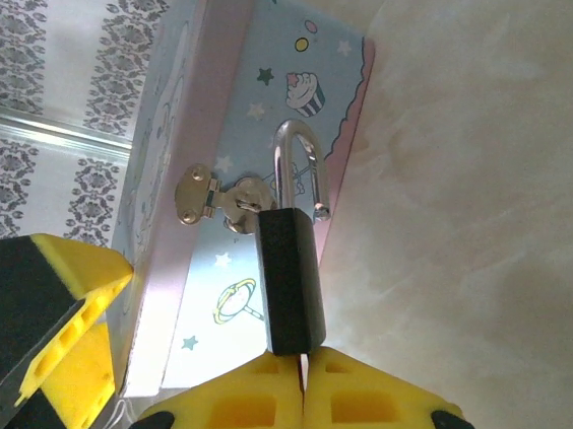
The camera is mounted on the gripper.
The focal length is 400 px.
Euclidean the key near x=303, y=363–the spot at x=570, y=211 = 7 cm
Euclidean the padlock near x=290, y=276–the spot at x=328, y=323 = 10 cm
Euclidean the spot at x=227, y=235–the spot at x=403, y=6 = 12 cm
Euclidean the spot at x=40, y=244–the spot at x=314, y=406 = 13 cm
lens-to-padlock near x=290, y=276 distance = 8 cm
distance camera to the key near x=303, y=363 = 8 cm
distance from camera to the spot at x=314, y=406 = 6 cm
